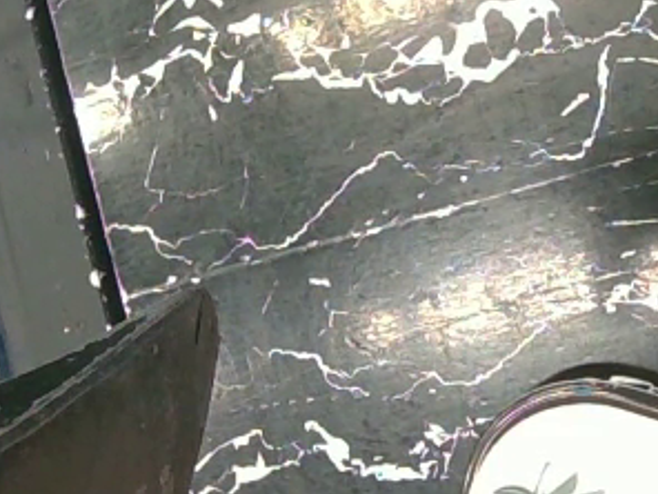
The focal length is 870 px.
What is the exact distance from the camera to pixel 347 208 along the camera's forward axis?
0.321 meters

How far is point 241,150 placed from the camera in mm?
340

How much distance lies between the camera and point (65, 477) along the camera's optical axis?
10.3cm

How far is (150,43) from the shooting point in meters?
0.355

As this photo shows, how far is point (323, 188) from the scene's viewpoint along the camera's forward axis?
0.324 metres

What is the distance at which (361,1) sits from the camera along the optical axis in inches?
12.19

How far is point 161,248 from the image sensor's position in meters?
0.362

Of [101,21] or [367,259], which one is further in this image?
[101,21]

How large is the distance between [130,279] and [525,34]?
0.189 meters

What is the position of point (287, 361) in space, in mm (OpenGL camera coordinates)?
(-14, -43, -339)

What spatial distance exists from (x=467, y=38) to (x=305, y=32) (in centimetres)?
6.3

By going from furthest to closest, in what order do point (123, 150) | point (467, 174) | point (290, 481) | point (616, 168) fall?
point (123, 150) → point (290, 481) → point (467, 174) → point (616, 168)

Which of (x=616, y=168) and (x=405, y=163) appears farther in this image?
(x=405, y=163)

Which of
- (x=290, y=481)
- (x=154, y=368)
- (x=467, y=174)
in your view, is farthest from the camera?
(x=290, y=481)

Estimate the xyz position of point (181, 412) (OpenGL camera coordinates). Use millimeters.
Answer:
(-22, -25, -138)

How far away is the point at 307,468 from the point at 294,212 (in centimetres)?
9.7

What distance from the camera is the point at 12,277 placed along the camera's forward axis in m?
0.397

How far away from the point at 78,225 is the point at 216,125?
0.255 ft

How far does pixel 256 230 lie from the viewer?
1.115 feet

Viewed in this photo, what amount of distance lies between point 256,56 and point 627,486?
202 mm

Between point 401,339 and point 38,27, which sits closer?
point 401,339

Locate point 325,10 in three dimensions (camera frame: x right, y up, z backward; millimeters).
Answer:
(-1, 86, -317)

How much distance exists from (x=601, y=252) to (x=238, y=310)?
14.3cm
